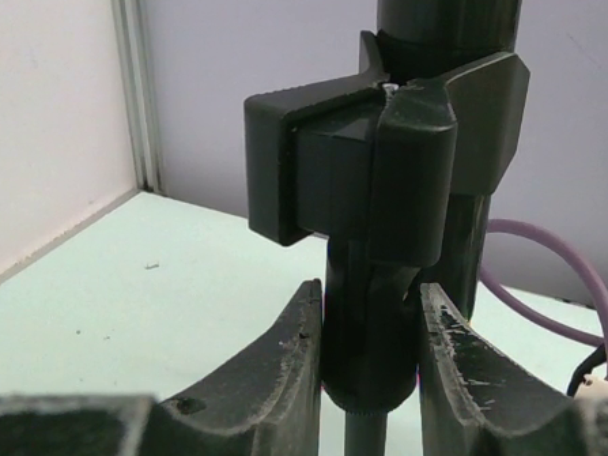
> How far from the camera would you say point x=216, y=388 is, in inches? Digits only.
3.1
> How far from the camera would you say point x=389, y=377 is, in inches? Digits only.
3.4
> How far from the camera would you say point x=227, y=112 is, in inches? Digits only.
33.6
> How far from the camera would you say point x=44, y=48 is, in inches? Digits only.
29.0
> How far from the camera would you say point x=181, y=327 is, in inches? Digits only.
25.9
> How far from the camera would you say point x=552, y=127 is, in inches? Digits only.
26.1
